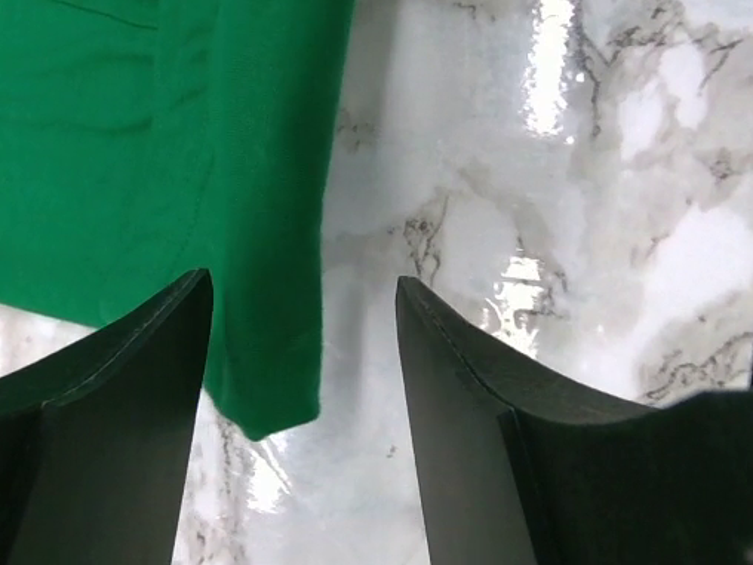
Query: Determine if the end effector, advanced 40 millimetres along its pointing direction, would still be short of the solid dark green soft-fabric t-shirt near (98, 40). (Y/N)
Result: Y
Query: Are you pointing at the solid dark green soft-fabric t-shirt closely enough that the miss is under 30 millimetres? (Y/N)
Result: N
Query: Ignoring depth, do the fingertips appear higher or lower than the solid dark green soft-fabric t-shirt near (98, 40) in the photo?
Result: lower
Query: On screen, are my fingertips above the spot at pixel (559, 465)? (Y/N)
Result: Y
